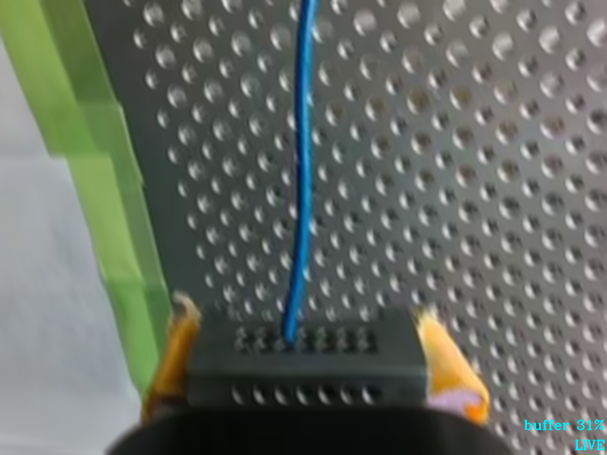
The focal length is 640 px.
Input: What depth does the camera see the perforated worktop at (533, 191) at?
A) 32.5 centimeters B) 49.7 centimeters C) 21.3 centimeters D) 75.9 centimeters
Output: A)
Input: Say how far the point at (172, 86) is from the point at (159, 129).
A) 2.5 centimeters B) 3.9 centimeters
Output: A)
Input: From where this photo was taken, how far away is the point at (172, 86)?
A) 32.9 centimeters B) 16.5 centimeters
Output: A)
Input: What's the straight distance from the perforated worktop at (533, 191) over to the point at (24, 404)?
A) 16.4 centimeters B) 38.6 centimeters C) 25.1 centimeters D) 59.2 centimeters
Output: B)
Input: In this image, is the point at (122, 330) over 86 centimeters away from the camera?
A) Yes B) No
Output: B)
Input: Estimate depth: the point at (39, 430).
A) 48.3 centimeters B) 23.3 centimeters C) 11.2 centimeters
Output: A)
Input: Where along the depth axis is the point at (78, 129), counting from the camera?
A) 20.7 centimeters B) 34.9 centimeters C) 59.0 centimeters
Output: B)
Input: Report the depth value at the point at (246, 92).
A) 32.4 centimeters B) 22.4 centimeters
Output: A)
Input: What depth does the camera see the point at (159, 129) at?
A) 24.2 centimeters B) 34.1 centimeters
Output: B)
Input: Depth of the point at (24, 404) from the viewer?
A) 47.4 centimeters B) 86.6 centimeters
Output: A)
